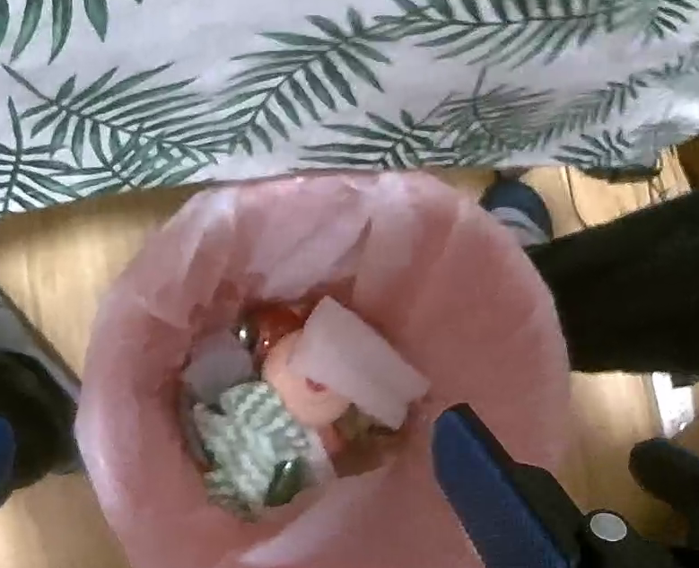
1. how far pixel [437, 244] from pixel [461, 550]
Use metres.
0.214
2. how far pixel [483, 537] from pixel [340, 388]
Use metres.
0.418
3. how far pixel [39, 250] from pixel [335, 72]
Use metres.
0.482
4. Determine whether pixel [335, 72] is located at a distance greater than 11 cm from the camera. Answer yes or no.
yes
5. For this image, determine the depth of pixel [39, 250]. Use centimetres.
56.0
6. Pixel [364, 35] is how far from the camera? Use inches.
8.1
